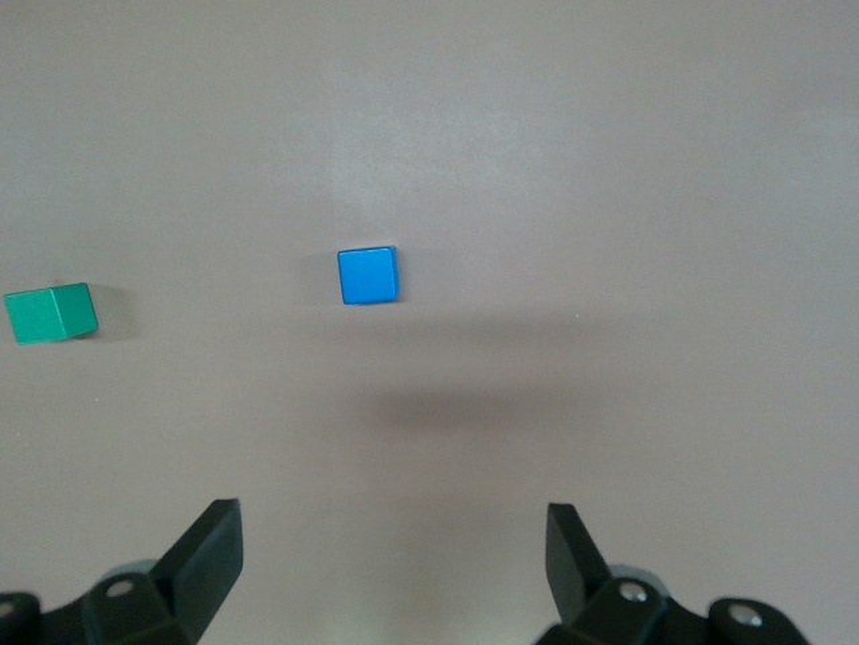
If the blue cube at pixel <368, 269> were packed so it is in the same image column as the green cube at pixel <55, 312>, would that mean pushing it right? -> no
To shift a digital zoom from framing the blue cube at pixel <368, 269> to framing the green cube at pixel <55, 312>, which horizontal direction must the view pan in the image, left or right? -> left
